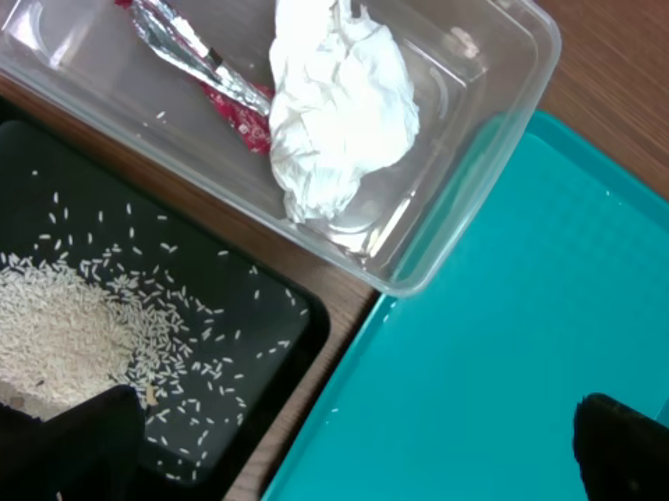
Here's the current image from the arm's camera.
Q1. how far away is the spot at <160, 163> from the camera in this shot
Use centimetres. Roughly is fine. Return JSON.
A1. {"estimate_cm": 30}

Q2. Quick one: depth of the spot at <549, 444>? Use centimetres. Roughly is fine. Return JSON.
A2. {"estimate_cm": 38}

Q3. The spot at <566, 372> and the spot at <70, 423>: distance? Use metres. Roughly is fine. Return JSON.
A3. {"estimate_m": 0.40}

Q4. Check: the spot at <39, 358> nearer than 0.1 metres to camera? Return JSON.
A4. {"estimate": false}

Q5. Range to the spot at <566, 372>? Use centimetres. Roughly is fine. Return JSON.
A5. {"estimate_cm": 38}

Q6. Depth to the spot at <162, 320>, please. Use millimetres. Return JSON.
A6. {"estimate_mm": 332}

